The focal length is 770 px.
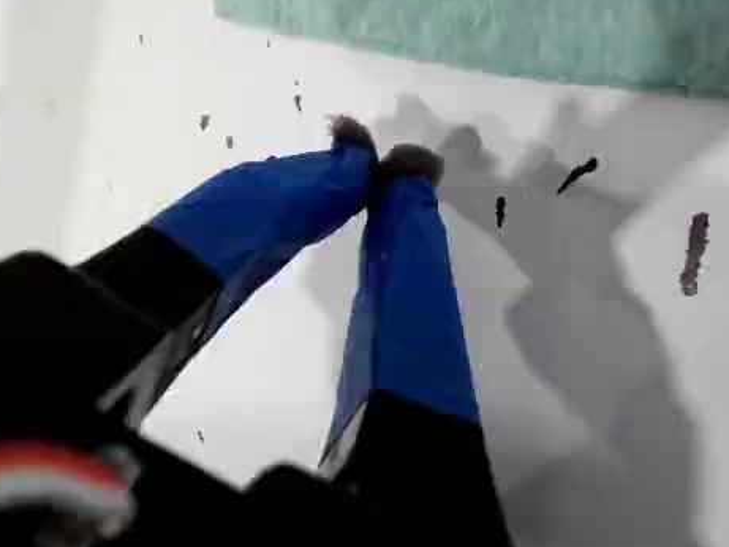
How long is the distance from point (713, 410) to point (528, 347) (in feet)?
0.125

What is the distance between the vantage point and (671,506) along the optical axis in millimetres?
167

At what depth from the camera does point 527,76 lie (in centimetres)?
15.2

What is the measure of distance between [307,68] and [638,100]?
0.244 ft

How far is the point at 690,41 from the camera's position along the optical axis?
0.135 metres

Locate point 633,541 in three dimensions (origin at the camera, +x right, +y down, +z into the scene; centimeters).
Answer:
(5.9, 5.9, 17.4)

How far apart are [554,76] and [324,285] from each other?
3.04 inches

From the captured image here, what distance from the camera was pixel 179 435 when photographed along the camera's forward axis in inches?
9.46

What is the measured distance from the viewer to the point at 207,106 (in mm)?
196

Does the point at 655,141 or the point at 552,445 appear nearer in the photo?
the point at 655,141

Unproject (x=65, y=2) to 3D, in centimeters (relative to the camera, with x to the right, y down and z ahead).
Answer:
(-8.1, -7.4, 20.9)

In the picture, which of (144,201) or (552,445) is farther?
(144,201)

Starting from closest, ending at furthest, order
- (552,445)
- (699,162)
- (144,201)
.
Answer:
(699,162) → (552,445) → (144,201)

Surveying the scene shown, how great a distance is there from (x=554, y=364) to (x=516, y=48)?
68 mm

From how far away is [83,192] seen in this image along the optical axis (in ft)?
0.749

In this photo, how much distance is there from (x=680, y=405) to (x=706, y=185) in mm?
46

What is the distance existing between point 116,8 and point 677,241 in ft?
0.490

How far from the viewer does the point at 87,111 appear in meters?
0.218

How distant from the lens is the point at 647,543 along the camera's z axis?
0.172 m

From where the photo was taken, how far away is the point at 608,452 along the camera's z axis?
170mm

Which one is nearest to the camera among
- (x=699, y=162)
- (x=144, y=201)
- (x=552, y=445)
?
(x=699, y=162)

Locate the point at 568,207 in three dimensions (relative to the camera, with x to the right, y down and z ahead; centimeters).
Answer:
(4.2, -1.3, 15.7)

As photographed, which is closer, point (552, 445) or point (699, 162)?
point (699, 162)
